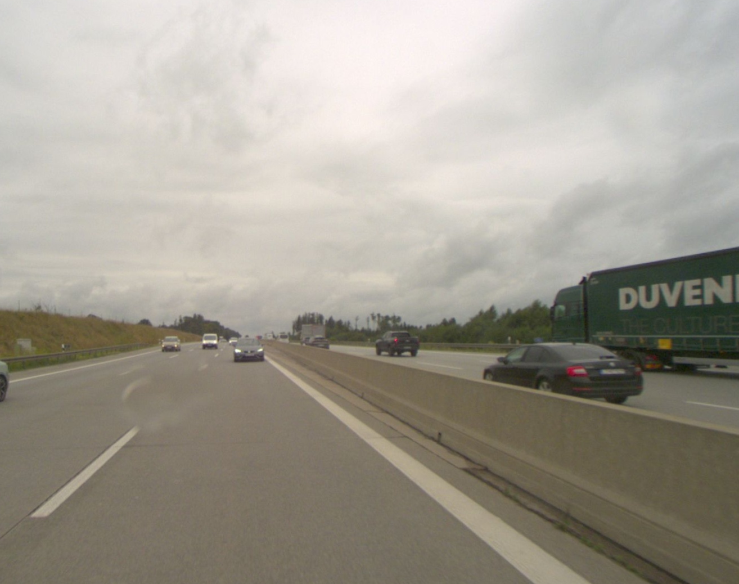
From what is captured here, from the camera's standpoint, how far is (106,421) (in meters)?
9.08

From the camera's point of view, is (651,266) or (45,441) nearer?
(45,441)

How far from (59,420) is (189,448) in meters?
4.32

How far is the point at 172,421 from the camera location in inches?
369

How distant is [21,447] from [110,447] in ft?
4.95

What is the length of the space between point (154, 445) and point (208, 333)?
5714 cm

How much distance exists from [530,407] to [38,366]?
2710 centimetres

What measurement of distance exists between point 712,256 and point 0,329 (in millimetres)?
40333

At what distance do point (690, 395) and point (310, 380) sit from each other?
1033cm

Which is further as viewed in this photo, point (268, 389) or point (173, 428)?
point (268, 389)

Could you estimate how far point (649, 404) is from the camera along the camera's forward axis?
10.2 m

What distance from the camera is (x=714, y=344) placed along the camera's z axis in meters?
19.5

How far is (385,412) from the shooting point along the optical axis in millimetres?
10268

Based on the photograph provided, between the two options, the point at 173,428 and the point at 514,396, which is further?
the point at 514,396

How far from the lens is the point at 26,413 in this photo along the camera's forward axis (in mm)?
10050

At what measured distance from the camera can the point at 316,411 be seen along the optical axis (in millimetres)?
10578

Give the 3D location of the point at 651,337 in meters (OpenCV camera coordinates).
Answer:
(9.69, 1.80, 21.98)

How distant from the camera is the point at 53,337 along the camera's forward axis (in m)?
41.9

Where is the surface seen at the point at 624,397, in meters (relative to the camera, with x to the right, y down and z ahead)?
(4.41, 2.00, 10.85)

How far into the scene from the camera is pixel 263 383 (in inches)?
637

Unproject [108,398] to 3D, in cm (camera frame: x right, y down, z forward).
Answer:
(-724, 291, 1268)

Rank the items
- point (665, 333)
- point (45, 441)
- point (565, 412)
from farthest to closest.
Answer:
point (665, 333)
point (565, 412)
point (45, 441)

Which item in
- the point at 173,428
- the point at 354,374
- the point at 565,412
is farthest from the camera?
the point at 354,374
